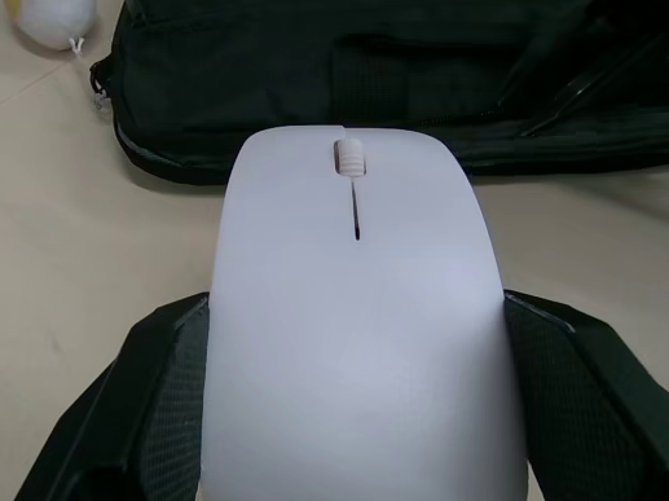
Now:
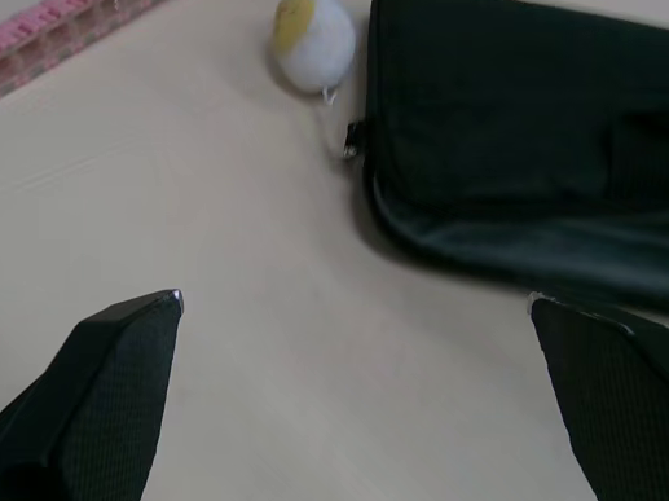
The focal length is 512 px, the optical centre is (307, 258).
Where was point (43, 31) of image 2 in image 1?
out of view
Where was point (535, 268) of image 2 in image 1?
hidden
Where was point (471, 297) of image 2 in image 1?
hidden
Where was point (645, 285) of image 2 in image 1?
hidden
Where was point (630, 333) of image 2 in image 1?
on the gripper
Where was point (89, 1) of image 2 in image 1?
out of view
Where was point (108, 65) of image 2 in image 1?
out of view
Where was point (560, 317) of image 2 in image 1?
on the gripper
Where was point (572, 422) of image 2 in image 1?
on the gripper
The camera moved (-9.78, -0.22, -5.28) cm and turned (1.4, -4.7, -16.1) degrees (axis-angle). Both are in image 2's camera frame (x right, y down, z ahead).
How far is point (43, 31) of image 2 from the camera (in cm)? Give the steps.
Match in image 1: out of view, so can't triangulate
Estimated depth ≈ 33.8 cm
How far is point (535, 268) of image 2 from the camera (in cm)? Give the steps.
Match in image 1: hidden, so can't triangulate
Estimated depth ≈ 26.0 cm
